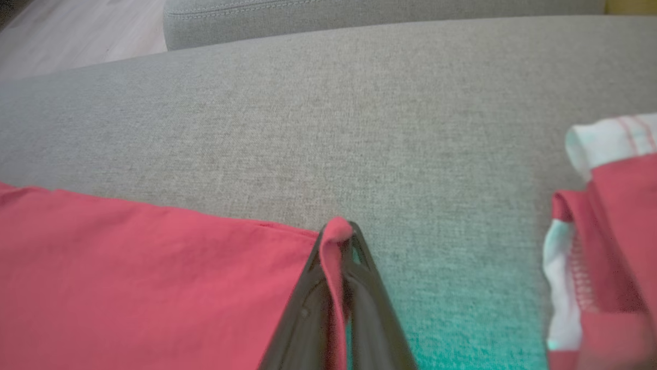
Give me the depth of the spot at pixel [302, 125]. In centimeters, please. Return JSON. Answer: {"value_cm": 14.0}
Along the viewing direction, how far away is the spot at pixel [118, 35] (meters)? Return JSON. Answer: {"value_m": 1.130}
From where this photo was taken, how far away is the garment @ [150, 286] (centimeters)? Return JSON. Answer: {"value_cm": 9.6}
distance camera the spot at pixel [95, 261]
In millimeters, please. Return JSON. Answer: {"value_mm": 105}
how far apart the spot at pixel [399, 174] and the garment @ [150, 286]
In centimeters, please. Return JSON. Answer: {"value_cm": 10.5}
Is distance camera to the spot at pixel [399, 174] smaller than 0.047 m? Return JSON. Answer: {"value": false}
